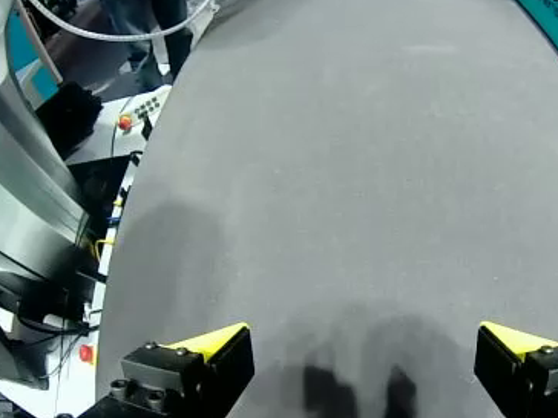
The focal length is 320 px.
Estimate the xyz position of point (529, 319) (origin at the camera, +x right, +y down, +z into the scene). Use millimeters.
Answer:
(194, 91, 191)

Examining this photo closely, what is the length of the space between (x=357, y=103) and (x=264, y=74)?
0.132m

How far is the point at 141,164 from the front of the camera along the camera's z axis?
1.165ft

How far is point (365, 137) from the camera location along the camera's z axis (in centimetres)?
31.0

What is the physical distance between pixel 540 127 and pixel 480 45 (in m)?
0.175

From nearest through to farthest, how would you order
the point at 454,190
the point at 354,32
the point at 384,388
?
the point at 384,388 < the point at 454,190 < the point at 354,32

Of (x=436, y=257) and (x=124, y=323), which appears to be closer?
(x=436, y=257)

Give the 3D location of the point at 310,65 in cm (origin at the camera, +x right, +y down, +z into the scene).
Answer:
(3.2, -18.3, 38.6)

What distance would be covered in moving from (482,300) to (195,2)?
2834 millimetres

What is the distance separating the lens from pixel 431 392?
18.7cm

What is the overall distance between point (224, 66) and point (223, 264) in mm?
283

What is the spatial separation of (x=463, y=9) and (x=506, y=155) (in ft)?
1.144

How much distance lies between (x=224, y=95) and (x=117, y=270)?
0.235 m

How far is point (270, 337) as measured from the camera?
235 millimetres

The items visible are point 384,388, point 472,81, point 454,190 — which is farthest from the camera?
point 472,81

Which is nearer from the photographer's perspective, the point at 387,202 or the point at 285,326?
the point at 285,326

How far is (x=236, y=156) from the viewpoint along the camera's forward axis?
0.328m

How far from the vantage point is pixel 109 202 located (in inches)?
25.26

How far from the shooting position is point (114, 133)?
74.6cm

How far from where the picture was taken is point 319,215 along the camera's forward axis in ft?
0.910

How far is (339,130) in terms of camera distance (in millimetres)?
320

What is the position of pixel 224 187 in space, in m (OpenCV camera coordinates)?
(-0.053, -0.021, 0.312)

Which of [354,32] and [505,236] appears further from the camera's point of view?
[354,32]
